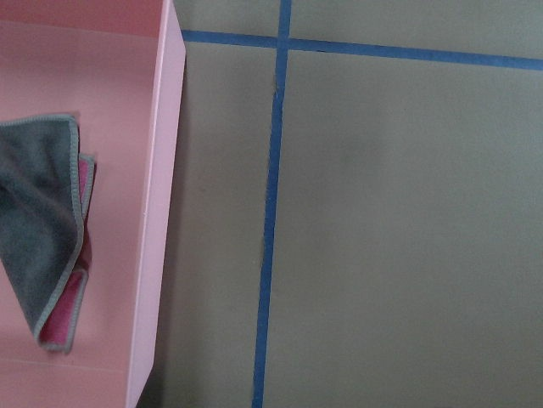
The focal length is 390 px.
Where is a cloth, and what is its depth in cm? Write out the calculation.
Location: (39, 237)
Opposite edges: (47, 115), (47, 349)
Span in the image = 349 - 115 = 234 px
True span: about 21.1 cm
Depth = focal length * true span / span in the image = 390 * 21.1 / 234 = 35.2 cm
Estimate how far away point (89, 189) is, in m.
0.354
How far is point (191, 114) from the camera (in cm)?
35.9
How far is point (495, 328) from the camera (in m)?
0.370
